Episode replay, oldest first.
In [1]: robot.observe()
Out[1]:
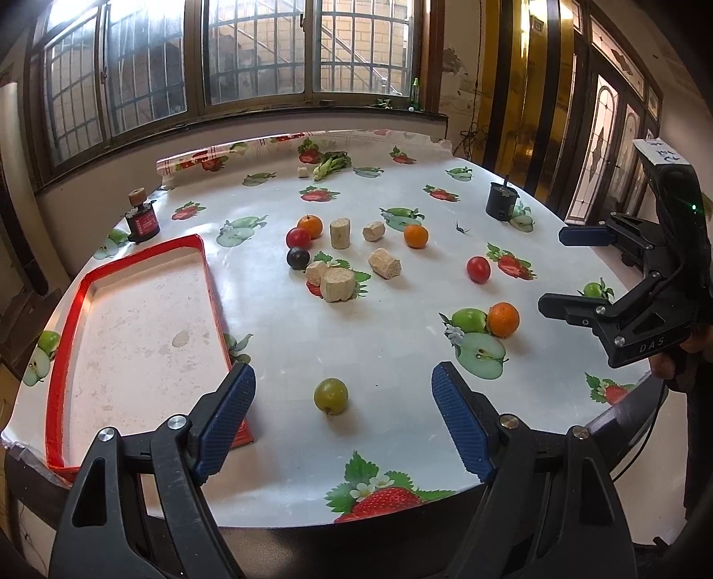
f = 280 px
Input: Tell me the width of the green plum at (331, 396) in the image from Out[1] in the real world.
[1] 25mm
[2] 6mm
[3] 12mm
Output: 1
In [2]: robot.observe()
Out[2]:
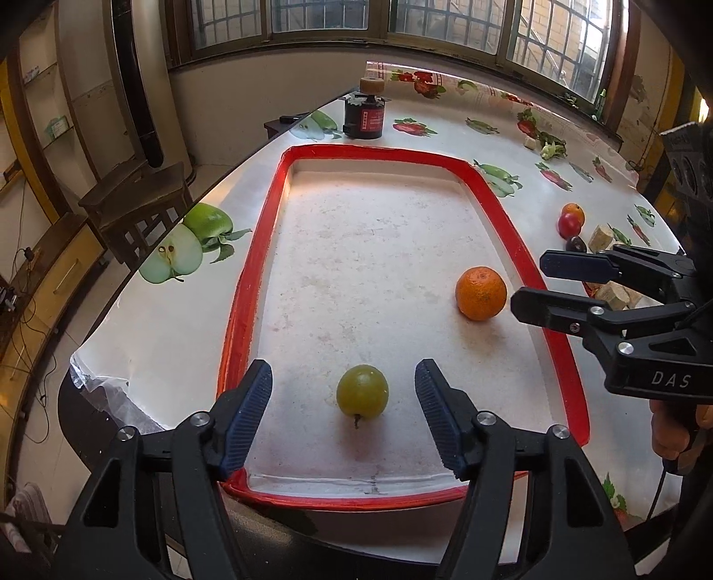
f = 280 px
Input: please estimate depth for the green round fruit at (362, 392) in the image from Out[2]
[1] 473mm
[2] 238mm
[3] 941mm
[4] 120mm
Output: 4
